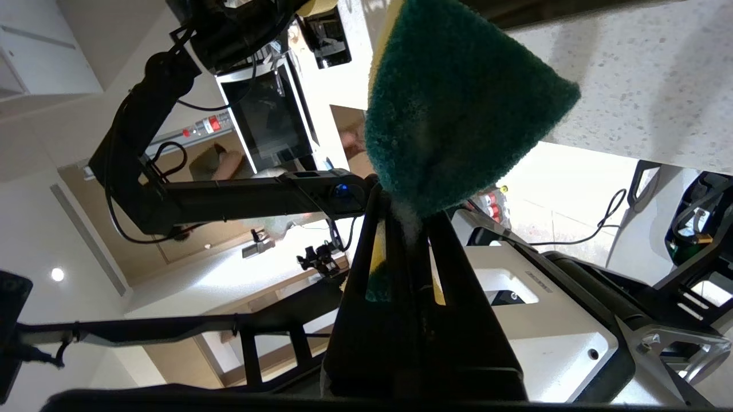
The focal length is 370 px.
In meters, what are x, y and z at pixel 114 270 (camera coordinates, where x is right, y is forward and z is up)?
(-2.248, 3.273, -0.571)

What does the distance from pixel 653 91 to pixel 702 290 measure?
2.547 ft

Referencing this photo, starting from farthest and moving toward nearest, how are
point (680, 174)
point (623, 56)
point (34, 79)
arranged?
point (34, 79)
point (680, 174)
point (623, 56)

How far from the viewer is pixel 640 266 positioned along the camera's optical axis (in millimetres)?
1001

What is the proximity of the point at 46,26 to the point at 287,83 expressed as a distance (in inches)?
31.67

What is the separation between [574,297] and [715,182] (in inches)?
24.48

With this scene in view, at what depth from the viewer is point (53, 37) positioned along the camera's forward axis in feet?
4.19

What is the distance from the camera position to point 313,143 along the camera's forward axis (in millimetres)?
1579

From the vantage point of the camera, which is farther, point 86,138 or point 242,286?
point 242,286

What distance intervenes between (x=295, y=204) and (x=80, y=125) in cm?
157.1

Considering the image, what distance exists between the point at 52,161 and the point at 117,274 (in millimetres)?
2031

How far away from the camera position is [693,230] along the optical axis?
866mm

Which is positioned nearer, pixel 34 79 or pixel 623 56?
pixel 623 56

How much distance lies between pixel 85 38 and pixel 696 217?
2.12 m

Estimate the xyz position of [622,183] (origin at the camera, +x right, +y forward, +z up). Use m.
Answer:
(0.724, 1.056, 0.063)

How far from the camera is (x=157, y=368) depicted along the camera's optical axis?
333.9cm

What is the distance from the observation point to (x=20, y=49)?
1038mm

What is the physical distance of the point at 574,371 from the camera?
1.345ft

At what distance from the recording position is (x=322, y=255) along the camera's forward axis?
8.231 feet

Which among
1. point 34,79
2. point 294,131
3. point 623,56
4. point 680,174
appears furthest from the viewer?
point 294,131

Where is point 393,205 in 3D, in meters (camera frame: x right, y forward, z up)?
(0.007, 0.101, 0.000)

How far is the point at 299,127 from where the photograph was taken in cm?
154.6

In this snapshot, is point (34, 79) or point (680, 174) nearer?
point (680, 174)
